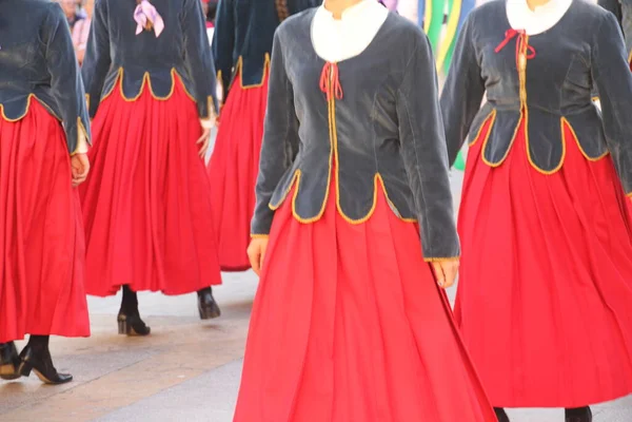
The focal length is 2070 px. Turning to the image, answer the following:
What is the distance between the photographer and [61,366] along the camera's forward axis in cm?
848

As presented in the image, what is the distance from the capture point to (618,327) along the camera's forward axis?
651cm

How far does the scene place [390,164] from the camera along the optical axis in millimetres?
5172

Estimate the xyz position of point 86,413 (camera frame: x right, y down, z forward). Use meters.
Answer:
(-0.80, 0.71, 7.28)

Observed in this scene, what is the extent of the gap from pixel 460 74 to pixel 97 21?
3264mm

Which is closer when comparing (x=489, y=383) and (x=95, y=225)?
(x=489, y=383)

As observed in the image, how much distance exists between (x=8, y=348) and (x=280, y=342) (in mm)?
2989

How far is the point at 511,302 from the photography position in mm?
6515

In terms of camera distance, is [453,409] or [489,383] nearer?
[453,409]

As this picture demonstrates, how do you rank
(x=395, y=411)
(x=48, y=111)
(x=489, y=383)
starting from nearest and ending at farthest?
(x=395, y=411)
(x=489, y=383)
(x=48, y=111)

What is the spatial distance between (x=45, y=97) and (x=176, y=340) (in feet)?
5.82

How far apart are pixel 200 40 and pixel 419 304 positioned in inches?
183

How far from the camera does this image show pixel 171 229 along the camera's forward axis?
9744mm

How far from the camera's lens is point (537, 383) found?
643 cm

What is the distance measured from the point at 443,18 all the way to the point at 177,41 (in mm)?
4055

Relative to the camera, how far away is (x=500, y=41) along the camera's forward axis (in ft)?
21.7

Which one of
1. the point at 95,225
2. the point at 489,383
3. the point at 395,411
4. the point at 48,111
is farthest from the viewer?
the point at 95,225

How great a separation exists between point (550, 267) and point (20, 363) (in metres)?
2.29

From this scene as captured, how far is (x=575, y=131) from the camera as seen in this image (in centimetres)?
655

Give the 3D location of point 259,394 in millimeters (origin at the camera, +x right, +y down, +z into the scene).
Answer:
(-138, 448, 5081)

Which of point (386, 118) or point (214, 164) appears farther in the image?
point (214, 164)

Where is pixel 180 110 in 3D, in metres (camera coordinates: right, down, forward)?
(-0.63, -0.47, 9.72)

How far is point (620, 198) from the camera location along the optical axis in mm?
6652
